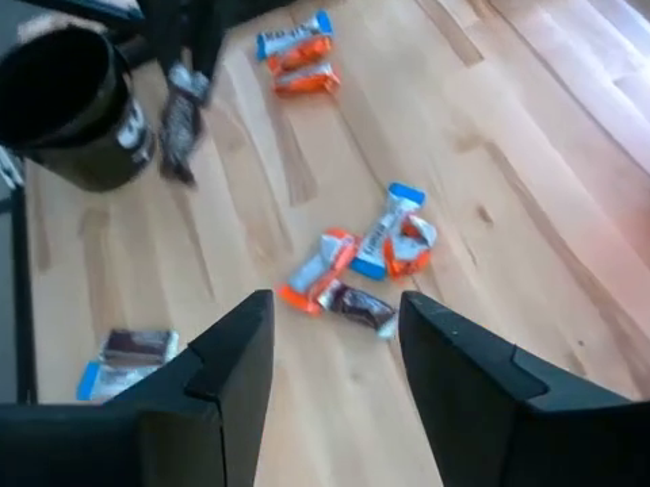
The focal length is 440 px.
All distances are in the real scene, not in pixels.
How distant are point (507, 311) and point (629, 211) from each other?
14.0cm

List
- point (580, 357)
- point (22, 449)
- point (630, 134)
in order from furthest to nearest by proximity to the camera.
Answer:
point (630, 134) > point (580, 357) > point (22, 449)

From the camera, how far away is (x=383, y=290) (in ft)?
1.278

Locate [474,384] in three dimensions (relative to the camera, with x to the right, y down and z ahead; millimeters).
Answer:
(23, 22, 70)

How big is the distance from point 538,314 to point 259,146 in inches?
12.34

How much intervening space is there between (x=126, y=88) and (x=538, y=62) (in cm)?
42.1

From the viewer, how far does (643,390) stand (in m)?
0.330

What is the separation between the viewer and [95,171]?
44.1cm

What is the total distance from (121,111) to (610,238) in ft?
1.500

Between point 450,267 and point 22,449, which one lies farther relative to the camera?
point 450,267

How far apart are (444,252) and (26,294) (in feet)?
1.387

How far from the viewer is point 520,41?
0.478m

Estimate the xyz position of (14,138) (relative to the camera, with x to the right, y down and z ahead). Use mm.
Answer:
(-306, -103, 415)

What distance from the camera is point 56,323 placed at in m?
0.424

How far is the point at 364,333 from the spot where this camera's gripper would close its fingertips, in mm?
275

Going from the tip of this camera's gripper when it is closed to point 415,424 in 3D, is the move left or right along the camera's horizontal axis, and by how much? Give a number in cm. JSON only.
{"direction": "right", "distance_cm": 6.4}

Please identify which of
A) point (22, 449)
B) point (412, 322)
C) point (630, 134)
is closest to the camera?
point (22, 449)

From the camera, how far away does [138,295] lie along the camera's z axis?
1.388 ft

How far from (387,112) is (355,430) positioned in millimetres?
312

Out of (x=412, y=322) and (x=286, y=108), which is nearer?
(x=412, y=322)

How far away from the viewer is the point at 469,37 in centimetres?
49.0

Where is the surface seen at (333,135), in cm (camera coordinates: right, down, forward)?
(0.9, -11.4, 46.4)

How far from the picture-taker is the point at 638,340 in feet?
1.130

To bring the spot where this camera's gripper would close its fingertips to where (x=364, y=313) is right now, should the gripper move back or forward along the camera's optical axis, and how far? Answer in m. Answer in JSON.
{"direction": "forward", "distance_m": 0.257}

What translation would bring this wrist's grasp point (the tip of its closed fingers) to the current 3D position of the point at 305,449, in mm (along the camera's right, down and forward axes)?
(-21, 145, 237)

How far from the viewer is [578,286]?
1.204ft
